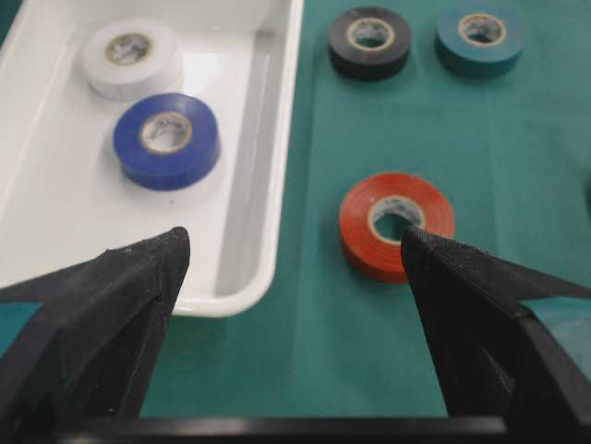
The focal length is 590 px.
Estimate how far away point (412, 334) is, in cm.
36.3
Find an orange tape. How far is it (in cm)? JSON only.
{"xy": [407, 196], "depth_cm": 39.3}
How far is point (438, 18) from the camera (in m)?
0.505
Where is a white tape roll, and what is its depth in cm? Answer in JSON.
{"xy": [132, 59], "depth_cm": 47.5}
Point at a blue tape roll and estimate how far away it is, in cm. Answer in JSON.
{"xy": [164, 139], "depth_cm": 43.6}
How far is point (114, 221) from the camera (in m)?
0.410
